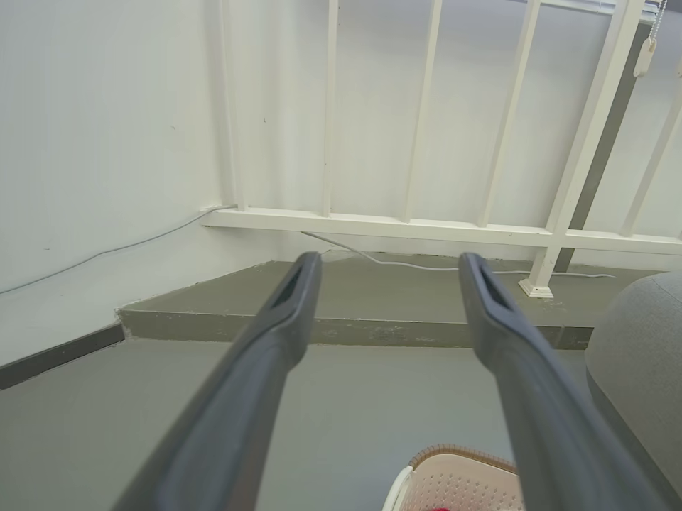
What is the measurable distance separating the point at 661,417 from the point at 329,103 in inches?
30.36

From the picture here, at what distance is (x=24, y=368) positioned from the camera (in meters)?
0.695

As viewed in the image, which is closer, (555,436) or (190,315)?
(555,436)

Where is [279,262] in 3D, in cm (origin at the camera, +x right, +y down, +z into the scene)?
(-17.1, 2.0, 100.3)

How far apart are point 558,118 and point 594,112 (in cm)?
26.0

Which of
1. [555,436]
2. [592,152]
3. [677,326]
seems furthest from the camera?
[592,152]

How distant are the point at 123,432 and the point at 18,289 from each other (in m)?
0.312

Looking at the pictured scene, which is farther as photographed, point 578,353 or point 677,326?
point 578,353

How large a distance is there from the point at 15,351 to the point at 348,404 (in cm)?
62.6

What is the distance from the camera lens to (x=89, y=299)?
728 millimetres

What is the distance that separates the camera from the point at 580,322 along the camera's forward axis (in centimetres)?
79.3

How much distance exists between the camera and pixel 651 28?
26.09 inches

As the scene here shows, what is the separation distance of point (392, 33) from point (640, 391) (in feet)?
2.986

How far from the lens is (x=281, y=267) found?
3.200ft

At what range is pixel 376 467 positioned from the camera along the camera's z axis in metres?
0.565

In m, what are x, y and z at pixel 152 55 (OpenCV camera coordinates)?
(-0.333, -0.356, 0.623)

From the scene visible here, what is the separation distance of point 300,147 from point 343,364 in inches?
21.60

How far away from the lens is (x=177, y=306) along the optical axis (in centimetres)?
79.7

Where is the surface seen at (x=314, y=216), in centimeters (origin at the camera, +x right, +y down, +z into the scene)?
(-6.1, -9.3, 81.9)

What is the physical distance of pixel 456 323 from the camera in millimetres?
783

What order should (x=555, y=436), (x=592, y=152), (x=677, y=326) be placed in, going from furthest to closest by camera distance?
1. (x=592, y=152)
2. (x=677, y=326)
3. (x=555, y=436)

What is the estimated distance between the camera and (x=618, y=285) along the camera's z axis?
0.953 m
